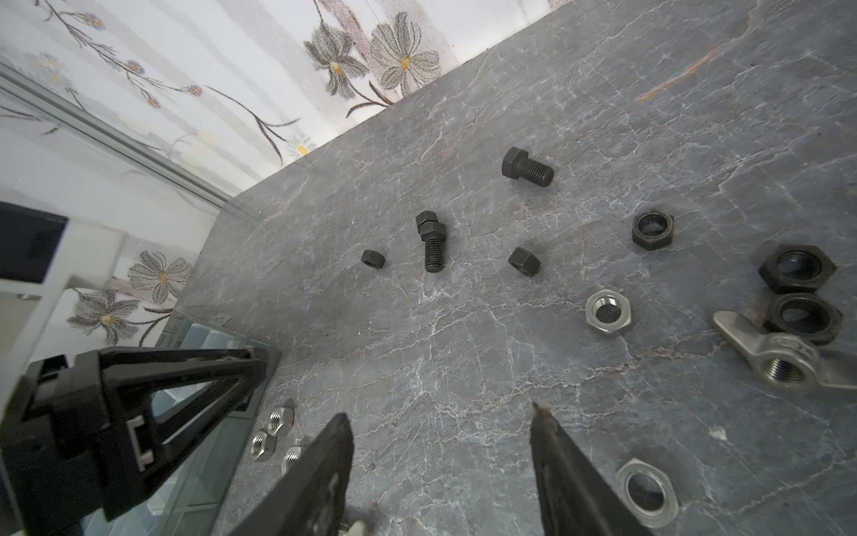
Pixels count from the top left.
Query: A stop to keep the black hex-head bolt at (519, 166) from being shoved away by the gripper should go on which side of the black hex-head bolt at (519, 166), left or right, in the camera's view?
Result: right
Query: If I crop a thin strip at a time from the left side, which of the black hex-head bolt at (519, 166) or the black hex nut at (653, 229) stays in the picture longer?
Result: the black hex nut
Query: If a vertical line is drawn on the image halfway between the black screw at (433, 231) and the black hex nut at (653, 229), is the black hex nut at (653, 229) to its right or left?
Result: right
